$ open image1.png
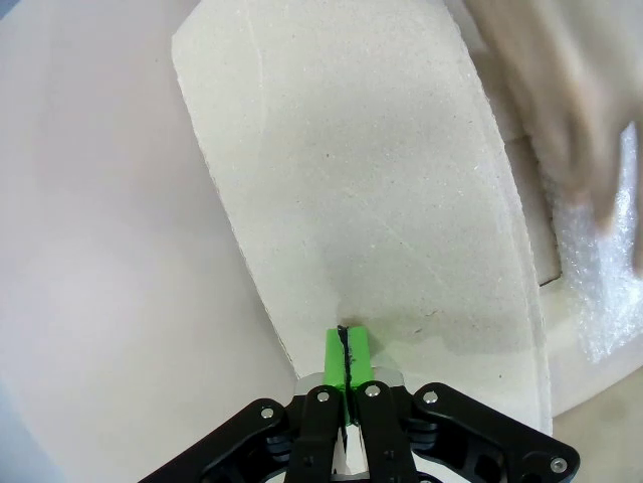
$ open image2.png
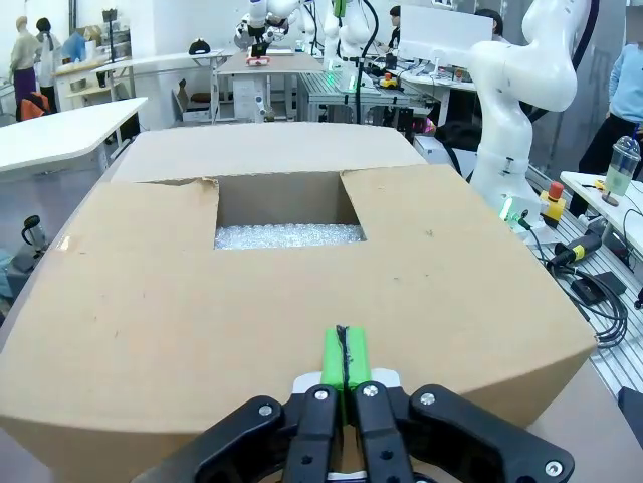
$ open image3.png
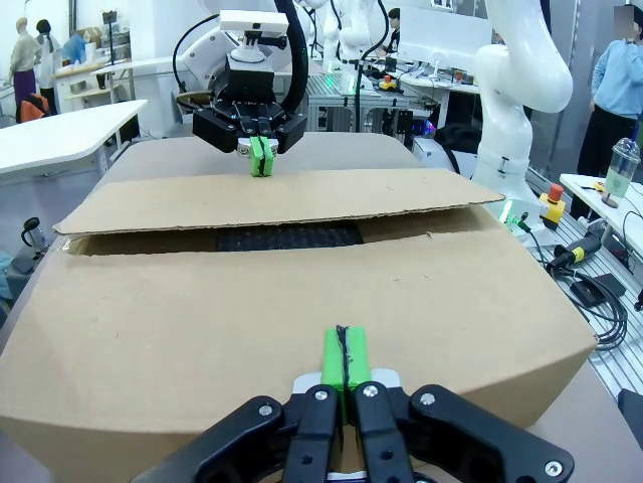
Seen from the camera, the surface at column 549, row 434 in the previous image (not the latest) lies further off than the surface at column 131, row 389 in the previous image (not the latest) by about 0.081 m.
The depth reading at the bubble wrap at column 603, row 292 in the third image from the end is 0.204 m.
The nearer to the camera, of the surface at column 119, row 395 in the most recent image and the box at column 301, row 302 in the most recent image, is the surface at column 119, row 395 in the most recent image.
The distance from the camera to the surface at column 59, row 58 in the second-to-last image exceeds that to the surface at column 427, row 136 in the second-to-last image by 1.500 m.
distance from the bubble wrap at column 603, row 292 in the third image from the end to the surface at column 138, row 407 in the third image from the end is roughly 0.373 m
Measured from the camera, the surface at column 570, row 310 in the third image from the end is 0.208 m away.
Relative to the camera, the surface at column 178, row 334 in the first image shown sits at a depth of 0.236 m.
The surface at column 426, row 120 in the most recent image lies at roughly 2.426 m from the camera.
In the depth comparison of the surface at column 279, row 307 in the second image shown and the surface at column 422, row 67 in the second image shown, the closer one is the surface at column 279, row 307 in the second image shown.
